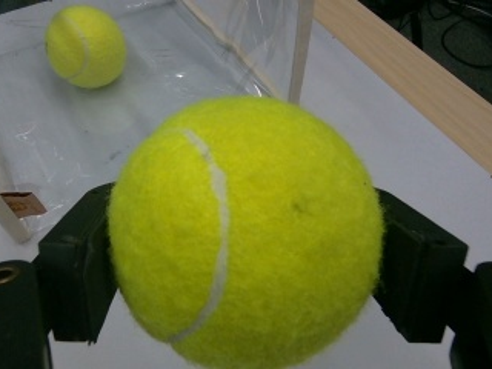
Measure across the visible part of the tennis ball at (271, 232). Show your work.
Actual size ≈ 6.0 cm
Edges: (109, 232), (382, 232)
Size in pixels = 382 − 109 = 273 px
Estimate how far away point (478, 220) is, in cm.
25.2
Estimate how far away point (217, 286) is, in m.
0.062
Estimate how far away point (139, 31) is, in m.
0.357
